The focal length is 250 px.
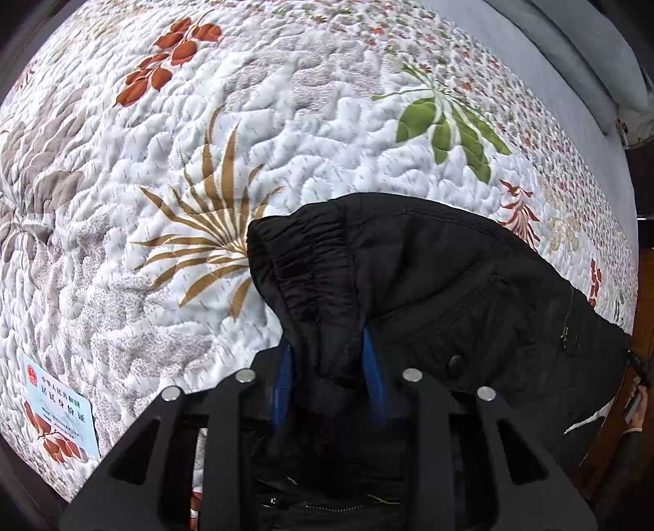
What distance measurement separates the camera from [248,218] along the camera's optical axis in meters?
0.20

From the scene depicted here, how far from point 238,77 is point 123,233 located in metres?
0.18

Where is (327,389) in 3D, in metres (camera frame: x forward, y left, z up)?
(0.123, 0.001, -0.064)

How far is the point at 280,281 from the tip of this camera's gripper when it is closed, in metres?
0.04

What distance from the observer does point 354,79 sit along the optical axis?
8.50 inches

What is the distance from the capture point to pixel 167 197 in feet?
0.58

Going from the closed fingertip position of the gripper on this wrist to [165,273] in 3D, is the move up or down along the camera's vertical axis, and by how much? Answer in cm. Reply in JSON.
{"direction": "up", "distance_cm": 3.1}

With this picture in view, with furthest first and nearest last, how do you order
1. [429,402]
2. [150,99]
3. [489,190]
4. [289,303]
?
1. [489,190]
2. [150,99]
3. [289,303]
4. [429,402]

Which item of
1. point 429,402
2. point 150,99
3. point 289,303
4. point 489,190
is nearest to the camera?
point 429,402

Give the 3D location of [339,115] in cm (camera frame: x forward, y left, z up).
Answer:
(21.2, -1.0, 14.7)

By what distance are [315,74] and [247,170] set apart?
0.425ft

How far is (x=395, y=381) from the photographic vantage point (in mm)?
74

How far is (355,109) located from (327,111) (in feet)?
0.10

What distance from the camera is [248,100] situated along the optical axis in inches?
7.42

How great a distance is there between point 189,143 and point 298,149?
10.1 cm

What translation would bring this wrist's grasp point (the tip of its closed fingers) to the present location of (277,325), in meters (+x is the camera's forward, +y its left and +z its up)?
(0.069, 0.042, -0.012)

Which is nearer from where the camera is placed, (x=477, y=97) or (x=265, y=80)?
(x=265, y=80)

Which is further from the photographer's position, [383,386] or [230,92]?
[230,92]

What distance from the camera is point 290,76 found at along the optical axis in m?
0.20

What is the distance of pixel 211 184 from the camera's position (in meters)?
0.19

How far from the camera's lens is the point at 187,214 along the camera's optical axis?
184 mm

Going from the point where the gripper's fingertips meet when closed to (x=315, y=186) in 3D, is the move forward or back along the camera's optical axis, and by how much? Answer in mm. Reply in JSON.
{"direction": "forward", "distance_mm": 80}

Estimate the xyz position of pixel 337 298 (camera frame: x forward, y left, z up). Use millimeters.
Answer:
(134, -4, -16)

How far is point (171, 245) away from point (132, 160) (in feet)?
0.32

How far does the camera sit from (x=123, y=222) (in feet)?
0.53

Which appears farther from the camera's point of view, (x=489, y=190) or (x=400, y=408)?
(x=489, y=190)

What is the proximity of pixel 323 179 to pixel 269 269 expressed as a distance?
111 mm
